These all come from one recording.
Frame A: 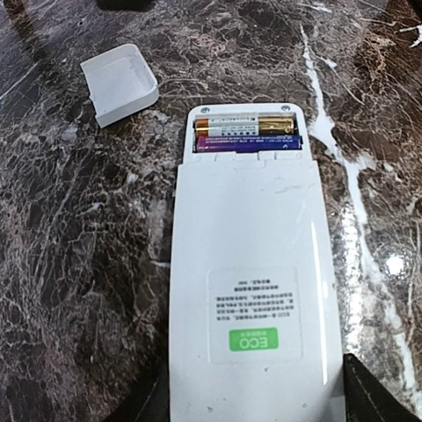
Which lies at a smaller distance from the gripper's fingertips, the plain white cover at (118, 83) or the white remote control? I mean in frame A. the white remote control
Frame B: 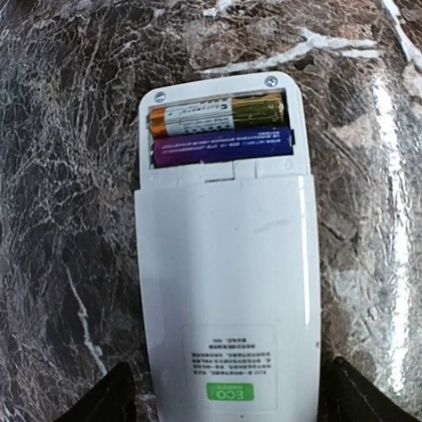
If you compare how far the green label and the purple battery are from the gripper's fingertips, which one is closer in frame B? the green label
